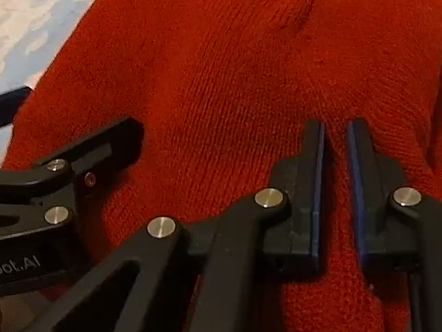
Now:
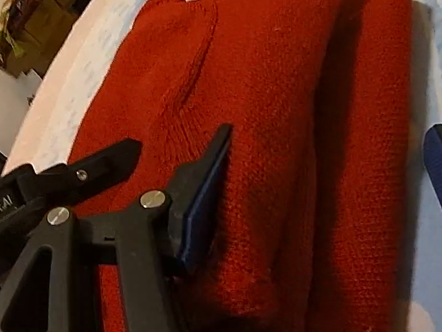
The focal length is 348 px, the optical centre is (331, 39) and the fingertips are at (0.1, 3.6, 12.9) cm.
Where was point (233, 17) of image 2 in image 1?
out of view
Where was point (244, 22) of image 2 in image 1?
out of view
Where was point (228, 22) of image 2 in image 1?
out of view
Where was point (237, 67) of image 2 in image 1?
[364, 21]
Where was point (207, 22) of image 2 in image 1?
out of view
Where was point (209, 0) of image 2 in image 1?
out of view
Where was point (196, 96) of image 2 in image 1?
[313, 29]
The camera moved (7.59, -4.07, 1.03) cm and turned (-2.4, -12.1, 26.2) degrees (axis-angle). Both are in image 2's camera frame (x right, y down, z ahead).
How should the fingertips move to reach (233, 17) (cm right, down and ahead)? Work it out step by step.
Match in image 1: out of view, so can't triangulate
Depth ≈ 16.3 cm
Right of the camera = (x − centre x) × depth ÷ focal length = (233 − 331) × 16.3 ÷ 348 = -4.6 cm
Down from the camera = (y − centre y) × depth ÷ focal length = (17 − 39) × 16.3 ÷ 348 = -1.0 cm
Offset = (right, down, depth) − fingertips = (-4.6, -1.0, 16.3) − (0.1, 3.6, 12.9) = (-4.7, -4.6, 3.4) cm
Between the fingers? no
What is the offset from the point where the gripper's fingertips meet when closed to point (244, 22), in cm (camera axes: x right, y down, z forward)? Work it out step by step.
Match in image 1: out of view, so can't triangulate
Depth ≈ 15.2 cm
Right of the camera = (x − centre x) × depth ÷ focal length = (244 − 331) × 15.2 ÷ 348 = -3.8 cm
Down from the camera = (y − centre y) × depth ÷ focal length = (22 − 39) × 15.2 ÷ 348 = -0.7 cm
Offset = (right, down, depth) − fingertips = (-3.8, -0.7, 15.2) − (0.1, 3.6, 12.9) = (-3.9, -4.3, 2.3) cm
Between the fingers? no
